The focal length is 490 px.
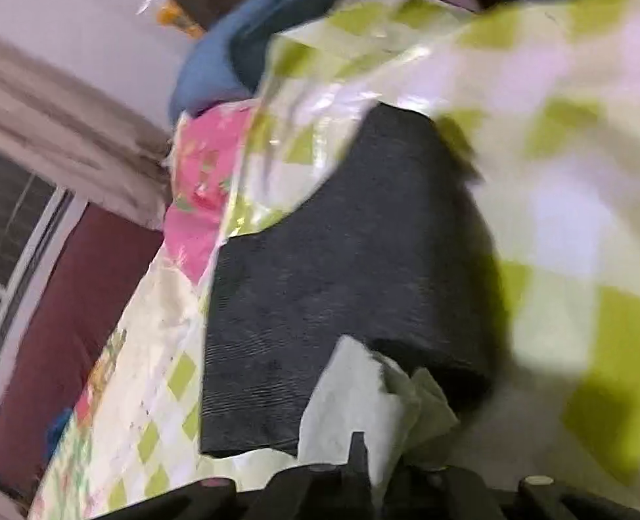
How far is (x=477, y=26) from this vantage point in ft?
1.230

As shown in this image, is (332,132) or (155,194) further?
(155,194)

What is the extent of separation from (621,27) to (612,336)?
0.201 meters

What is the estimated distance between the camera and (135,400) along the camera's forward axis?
766 millimetres

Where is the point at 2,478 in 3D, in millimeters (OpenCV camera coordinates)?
(-1787, 1096, 2077)

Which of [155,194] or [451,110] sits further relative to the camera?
[155,194]

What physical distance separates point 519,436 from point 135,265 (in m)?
2.245

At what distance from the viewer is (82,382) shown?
85.36 inches

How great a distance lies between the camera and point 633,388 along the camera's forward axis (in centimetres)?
14.2

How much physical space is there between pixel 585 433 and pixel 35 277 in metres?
2.569

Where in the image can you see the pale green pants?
[369,400]

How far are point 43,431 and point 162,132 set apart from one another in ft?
5.280

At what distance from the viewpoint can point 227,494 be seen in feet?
0.269

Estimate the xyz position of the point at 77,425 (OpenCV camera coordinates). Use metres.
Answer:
(-0.665, 0.414, 1.150)

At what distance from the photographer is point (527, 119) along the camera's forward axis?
0.287m

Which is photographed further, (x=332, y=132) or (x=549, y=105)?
(x=332, y=132)

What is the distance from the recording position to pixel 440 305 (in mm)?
213

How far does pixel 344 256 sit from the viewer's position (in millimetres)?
328
